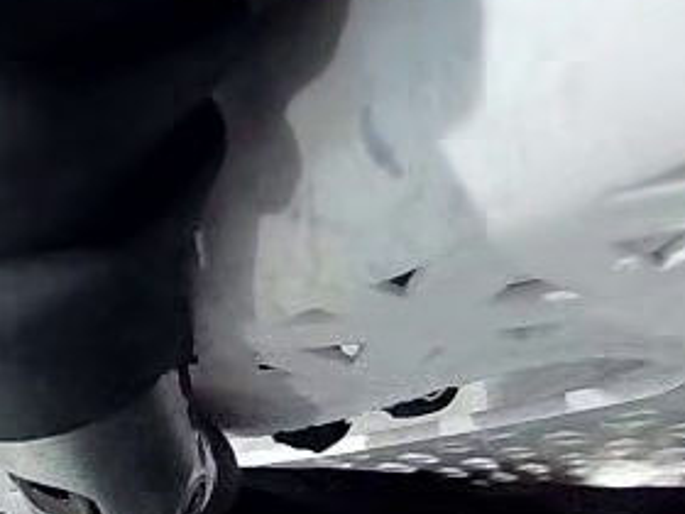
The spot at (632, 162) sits 56 mm from the camera.
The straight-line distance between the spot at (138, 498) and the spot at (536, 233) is 48 mm.
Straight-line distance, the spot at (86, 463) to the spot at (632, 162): 54 mm.
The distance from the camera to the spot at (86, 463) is 68 mm.
